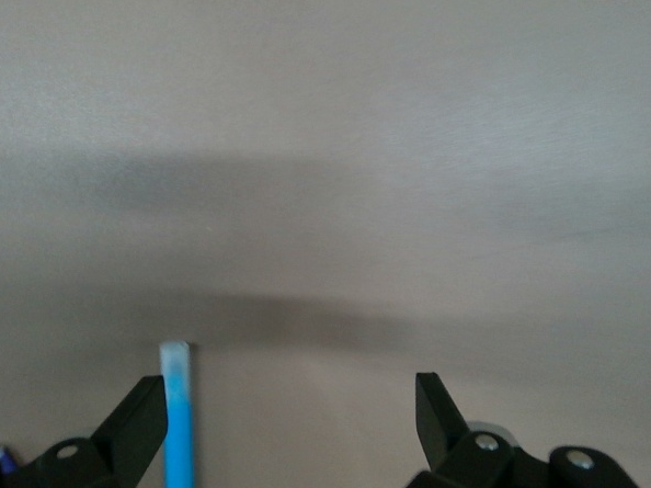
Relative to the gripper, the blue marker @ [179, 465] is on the left.
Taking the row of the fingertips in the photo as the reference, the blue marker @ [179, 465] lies below it.
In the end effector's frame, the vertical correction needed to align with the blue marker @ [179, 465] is 0.090 metres down.
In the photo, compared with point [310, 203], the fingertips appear lower.
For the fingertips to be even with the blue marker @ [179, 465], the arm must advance 0.074 metres.
